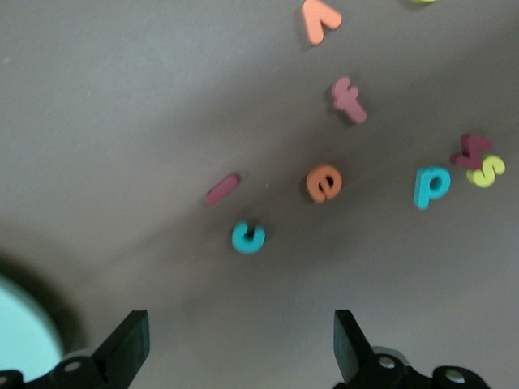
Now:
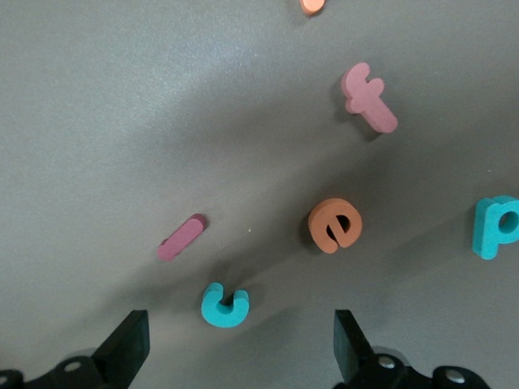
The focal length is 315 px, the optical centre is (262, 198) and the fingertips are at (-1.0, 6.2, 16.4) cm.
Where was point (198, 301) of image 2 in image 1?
[230, 234]
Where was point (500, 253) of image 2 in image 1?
[430, 205]
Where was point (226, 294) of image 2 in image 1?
[249, 229]
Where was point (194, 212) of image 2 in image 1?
[230, 172]
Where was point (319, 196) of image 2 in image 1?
[314, 163]
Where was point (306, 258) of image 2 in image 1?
[304, 205]
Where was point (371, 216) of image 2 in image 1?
[348, 177]
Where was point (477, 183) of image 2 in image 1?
[417, 157]
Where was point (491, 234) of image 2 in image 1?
[424, 192]
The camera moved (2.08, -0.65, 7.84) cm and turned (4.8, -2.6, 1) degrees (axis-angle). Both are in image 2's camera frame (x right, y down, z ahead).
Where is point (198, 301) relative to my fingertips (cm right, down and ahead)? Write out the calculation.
In image 1: (230, 234)
Lens distortion: small
With the camera's turn undone = (230, 234) rotated by (-4.8, 2.6, -1) degrees = (245, 261)
Shift in x = 245 - 198 = 47 px
Pixels from centre = 245 - 262 = -17 px
Depth = (focal length × move right - pixels from centre × move ahead) / shift = (315 × 2.08 - (-17) × 7.84) / 47 = (655.2 - (-133.28)) / 47 = 788.48 / 47 = 16.8 cm
Right of the camera = (x - centre x) × depth / focal length = (198 - 262) × 16.8 / 315 = -3.4 cm
Down from the camera = (y - centre y) × depth / focal length = (301 - 198) × 16.8 / 315 = 5.5 cm
Offset = (right, down, depth) - fingertips = (-3.4, 5.5, 16.8) - (-1.0, 6.2, 16.4) = (-2.4, -0.7, 0.4) cm
Between the fingers? maybe
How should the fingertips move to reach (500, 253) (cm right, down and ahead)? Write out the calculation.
In image 1: (430, 205)
Lens distortion: small
With the camera's turn undone = (430, 205) rotated by (-4.8, 2.6, -1) degrees = (450, 229)
Shift in x = 450 - 500 = -50 px
Pixels from centre = 450 - 262 = 188 px
Depth = (focal length × move right - pixels from centre × move ahead) / shift = (315 × 2.08 - 188 × 7.84) / (-50) = (655.2 - 1473.92) / (-50) = -818.72 / (-50) = 16.4 cm
Right of the camera ≈ 12.6 cm
Down from the camera ≈ 2.9 cm
Offset = (right, down, depth) - fingertips = (12.6, 2.9, 16.4) - (-1.0, 6.2, 16.4) = (13.6, -3.3, 0.0) cm
Between the fingers? no
